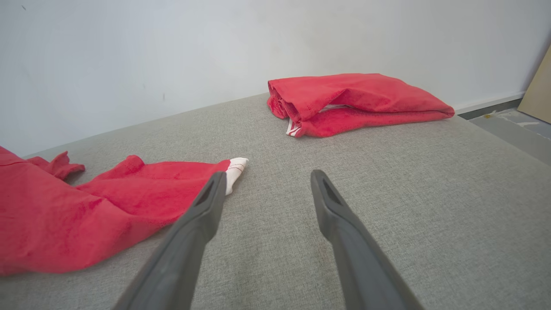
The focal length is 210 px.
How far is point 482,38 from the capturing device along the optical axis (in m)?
0.63

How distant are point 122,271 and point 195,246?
13.8 cm

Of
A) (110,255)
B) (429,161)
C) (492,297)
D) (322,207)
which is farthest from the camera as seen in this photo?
(429,161)

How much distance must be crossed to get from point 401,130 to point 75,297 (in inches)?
13.83

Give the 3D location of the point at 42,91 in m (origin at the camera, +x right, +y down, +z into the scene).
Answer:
(-0.563, -0.192, 0.477)

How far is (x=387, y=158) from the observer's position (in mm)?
220

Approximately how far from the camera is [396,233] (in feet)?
0.52

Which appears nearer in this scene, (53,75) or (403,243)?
(403,243)

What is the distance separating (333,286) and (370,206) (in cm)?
7.5

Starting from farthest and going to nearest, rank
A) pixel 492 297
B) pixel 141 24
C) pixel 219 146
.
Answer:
pixel 141 24 → pixel 219 146 → pixel 492 297

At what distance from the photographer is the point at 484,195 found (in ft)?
0.57

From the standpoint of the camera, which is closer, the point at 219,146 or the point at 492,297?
the point at 492,297

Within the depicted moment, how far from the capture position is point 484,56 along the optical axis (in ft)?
2.19

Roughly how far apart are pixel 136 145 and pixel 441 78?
0.88m

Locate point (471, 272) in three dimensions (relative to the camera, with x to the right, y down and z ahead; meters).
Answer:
(0.127, 0.065, 0.131)

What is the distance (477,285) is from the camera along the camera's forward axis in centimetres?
12.5

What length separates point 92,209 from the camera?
180 millimetres

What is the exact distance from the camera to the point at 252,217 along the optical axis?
18.3cm

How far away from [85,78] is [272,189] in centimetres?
58.3

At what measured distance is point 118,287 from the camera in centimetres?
15.2

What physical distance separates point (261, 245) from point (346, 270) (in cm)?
10.5

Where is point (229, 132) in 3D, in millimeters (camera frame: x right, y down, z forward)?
(-66, -55, 298)

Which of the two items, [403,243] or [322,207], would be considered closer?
[322,207]
